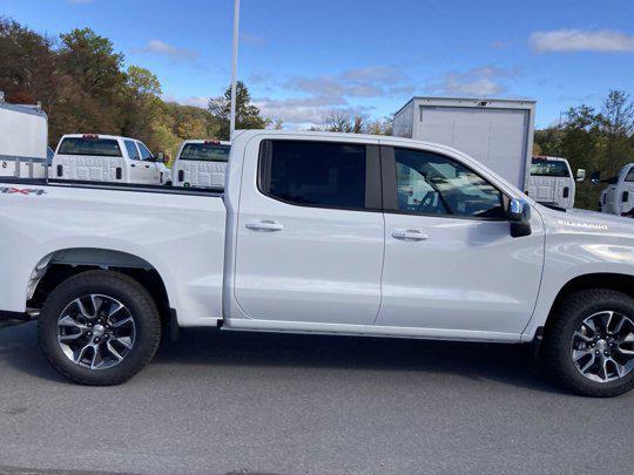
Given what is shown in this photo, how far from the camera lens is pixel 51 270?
5.26m

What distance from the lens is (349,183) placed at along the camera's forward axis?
5032 millimetres

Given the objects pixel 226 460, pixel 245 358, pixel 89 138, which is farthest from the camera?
pixel 89 138

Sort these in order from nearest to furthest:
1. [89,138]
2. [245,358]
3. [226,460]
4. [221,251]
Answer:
[226,460]
[221,251]
[245,358]
[89,138]

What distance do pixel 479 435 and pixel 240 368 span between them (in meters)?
2.13

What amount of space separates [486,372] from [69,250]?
11.8ft

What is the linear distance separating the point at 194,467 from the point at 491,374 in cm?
291

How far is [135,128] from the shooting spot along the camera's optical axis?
6335cm

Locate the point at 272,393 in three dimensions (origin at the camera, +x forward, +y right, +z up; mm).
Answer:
(4968, -336, -1192)

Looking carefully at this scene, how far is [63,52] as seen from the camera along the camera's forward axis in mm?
54606

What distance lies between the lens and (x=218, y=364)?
565 cm

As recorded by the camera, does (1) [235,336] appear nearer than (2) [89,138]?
Yes

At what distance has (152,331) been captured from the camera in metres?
4.92

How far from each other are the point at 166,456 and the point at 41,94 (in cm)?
4805

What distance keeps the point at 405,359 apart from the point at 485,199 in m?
1.78

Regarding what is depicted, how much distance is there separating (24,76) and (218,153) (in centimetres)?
3598

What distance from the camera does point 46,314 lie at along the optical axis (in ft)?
16.0

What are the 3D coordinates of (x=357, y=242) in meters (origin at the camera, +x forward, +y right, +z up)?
(4.85, 0.30, -0.04)

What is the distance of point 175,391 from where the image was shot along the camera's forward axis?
16.3 feet

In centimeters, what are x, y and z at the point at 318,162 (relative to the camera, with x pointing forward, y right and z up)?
(508, 1, 58)

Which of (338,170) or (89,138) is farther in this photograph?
(89,138)

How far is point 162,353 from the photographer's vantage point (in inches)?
232
